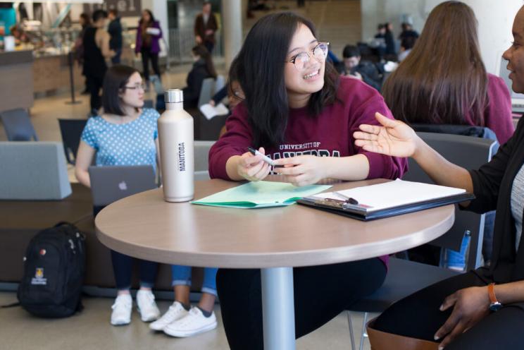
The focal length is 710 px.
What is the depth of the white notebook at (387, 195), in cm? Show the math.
Opposite edges: (310, 197), (465, 190)
Physical span ≈ 35.7 cm
Span in the image = √((465 − 310)² + (197 − 190)²) = 155 px
Depth = focal length × physical span ÷ span in the image = 710 × 35.7 ÷ 155 = 163.5 cm
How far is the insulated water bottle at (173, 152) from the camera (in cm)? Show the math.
Opposite edges: (176, 88), (175, 202)
Physical span ≈ 26.6 cm
Span in the image = √((176 − 175)² + (202 − 88)²) = 114 px
Depth = focal length × physical span ÷ span in the image = 710 × 26.6 ÷ 114 = 165.7 cm
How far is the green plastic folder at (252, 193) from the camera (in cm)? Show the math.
Opposite edges: (191, 202), (330, 186)
Physical span ≈ 33.7 cm
Span in the image = √((330 − 191)² + (202 − 186)²) = 140 px
Depth = focal length × physical span ÷ span in the image = 710 × 33.7 ÷ 140 = 170.9 cm
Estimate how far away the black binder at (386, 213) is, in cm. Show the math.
Opposite edges: (297, 203), (471, 199)
Physical span ≈ 37.8 cm
Span in the image = √((471 − 297)² + (203 − 199)²) = 174 px
Depth = focal length × physical span ÷ span in the image = 710 × 37.8 ÷ 174 = 154.2 cm
